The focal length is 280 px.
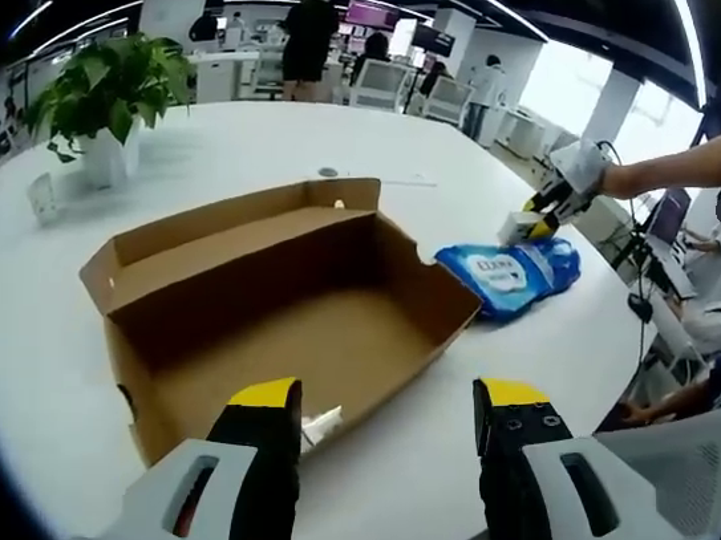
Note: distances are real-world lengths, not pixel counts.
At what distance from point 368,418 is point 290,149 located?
1.824 ft

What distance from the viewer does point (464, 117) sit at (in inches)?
120.76

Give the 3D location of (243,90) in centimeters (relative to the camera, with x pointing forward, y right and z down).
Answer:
(253.4, -140.2, -200.8)

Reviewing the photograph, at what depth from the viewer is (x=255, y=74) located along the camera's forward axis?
227.7cm

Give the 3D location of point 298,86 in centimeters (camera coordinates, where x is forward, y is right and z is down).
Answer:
(236.0, -68.4, -183.4)

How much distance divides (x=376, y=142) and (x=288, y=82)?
228.7 cm

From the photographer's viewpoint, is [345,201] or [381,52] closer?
[345,201]

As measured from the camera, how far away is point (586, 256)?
1.777 ft

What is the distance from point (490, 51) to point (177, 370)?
7253 mm

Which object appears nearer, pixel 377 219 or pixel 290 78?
pixel 377 219

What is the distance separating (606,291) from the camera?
0.455 m

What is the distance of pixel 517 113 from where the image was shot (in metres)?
3.539

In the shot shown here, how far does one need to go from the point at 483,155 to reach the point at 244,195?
859 mm

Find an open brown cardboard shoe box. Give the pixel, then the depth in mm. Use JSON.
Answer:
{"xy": [280, 295], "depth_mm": 285}

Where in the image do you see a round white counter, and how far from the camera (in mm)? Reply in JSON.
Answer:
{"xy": [221, 142], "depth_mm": 553}

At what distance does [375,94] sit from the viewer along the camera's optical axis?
7.259 ft

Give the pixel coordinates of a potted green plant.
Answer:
[108, 89]

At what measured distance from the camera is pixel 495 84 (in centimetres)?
274.1

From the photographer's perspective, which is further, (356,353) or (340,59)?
(340,59)

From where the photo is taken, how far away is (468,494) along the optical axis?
0.184 meters
